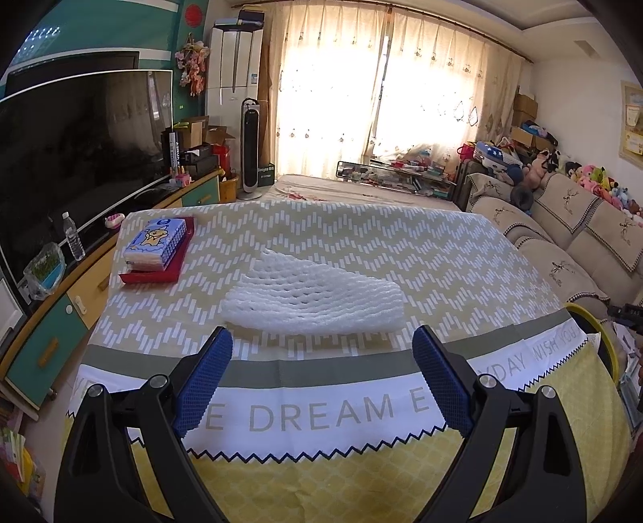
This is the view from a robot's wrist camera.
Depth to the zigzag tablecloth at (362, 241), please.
31.2 cm
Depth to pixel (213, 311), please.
19.6 cm
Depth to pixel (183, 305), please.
19.6 cm
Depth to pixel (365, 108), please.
220.3 cm
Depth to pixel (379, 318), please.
17.6 cm
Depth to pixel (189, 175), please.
148.7 cm
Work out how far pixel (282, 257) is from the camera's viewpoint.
23.1 cm
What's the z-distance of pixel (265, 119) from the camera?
225.6 cm
